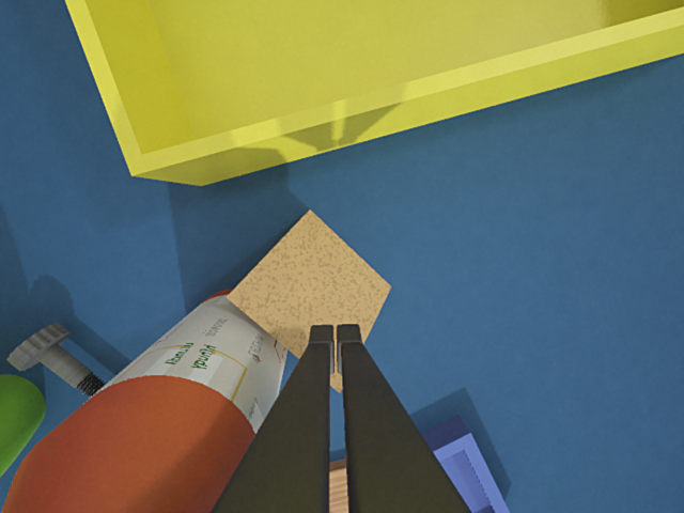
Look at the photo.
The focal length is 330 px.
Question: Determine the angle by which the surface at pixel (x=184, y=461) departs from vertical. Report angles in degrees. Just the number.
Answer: 28

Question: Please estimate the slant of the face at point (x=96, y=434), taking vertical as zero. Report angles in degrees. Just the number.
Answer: 28

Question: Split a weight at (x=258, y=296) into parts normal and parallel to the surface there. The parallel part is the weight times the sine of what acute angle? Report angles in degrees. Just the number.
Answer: 47

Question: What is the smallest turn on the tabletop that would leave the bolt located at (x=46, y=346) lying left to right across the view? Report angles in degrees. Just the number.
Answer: 46

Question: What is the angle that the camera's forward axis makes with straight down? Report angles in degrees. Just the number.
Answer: 10

